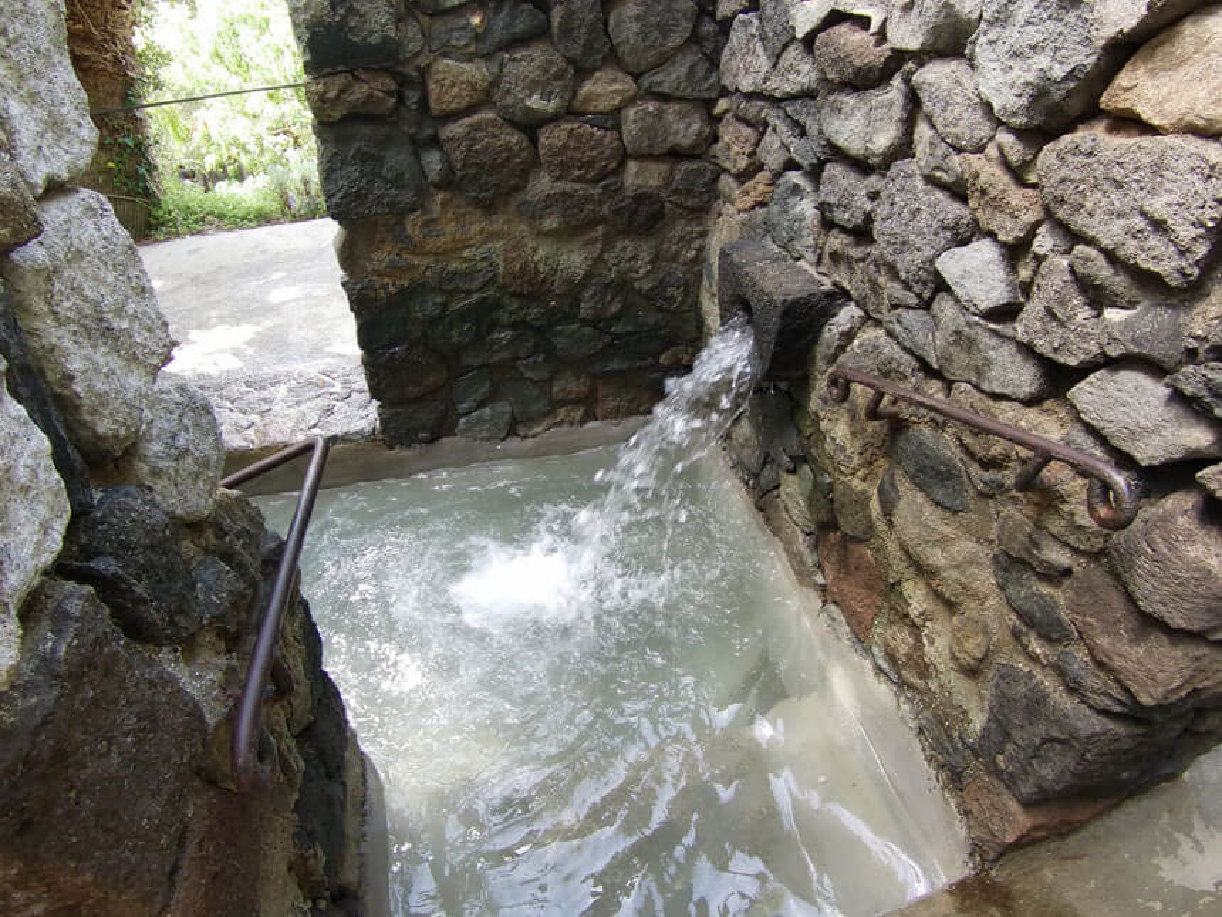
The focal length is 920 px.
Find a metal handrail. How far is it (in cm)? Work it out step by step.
Pixel: (277, 596)
Opposite edges: (240, 789), (300, 442)
Apparent size = √((300 - 240)² + (789 - 442)²) = 352 px
Physical size ≈ 54.0 cm
Distance = focal length · physical size / apparent size = 920 · 54.0 / 352 = 141.1 cm
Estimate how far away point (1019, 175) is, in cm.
178.2
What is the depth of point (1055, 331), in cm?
173.0
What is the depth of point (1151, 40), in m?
1.492
